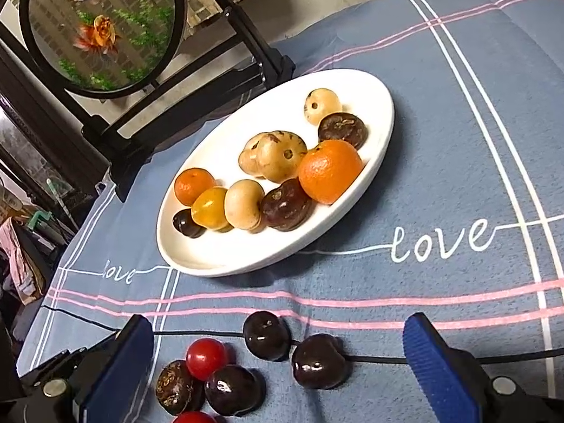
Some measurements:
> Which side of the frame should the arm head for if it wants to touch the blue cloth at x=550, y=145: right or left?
right
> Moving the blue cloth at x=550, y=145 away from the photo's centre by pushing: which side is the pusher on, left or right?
left
